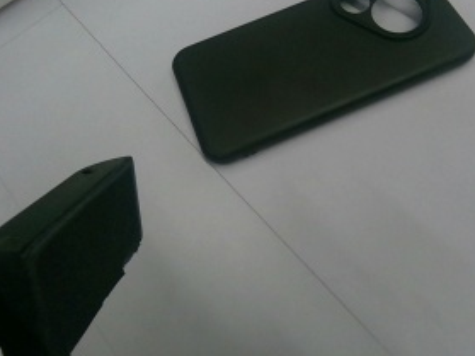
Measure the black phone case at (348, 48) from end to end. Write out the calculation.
Physical size ~ 16.3 cm
Opposite edges: (189, 112), (451, 7)
Size in the image = sqrt((451 - 189)**2 + (112 - 7)**2) = 282 px
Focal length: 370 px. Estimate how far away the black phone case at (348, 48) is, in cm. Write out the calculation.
Depth = focal length * physical size / size in the image = 370 * 16.3 / 282 = 21.4 cm
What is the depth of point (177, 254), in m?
0.186
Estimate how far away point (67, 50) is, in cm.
23.6
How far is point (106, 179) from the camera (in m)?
0.079
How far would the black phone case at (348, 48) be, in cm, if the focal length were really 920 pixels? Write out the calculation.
Depth = focal length * physical size / size in the image = 920 * 16.3 / 282 = 53.2 cm
